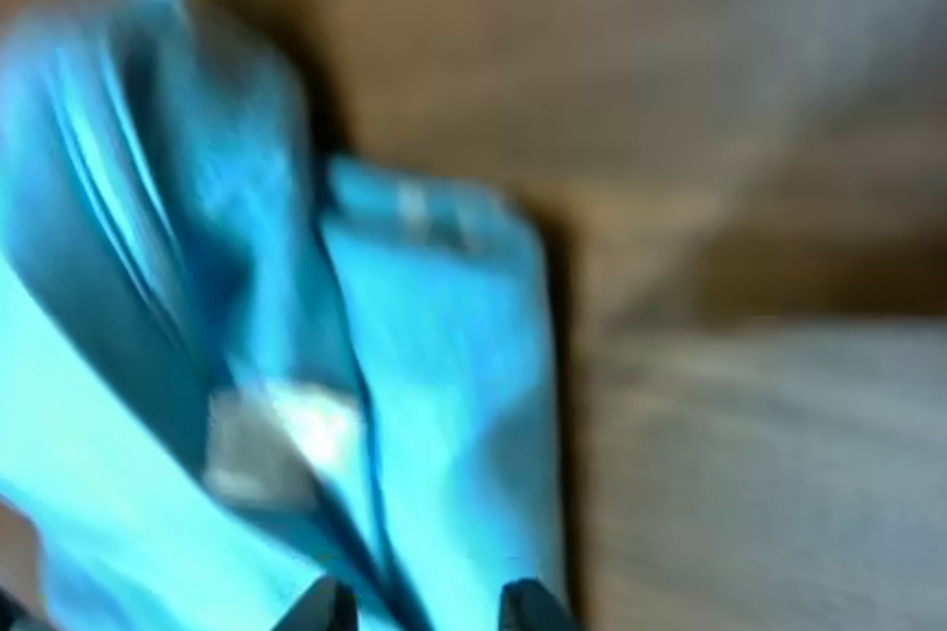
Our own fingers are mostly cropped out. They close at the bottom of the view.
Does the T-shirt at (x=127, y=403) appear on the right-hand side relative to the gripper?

no

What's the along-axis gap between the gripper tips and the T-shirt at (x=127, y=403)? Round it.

About 6 centimeters.

